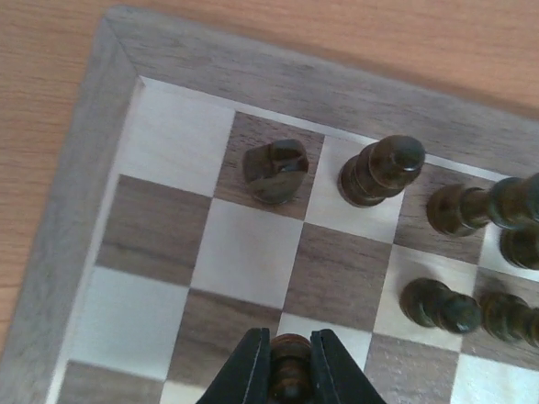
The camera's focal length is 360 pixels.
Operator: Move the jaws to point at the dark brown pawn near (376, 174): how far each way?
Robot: right 20 mm; up 46 mm
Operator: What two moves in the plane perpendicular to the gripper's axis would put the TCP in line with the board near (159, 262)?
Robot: left 42 mm; up 12 mm
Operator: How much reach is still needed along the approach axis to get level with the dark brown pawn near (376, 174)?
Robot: ~11 mm
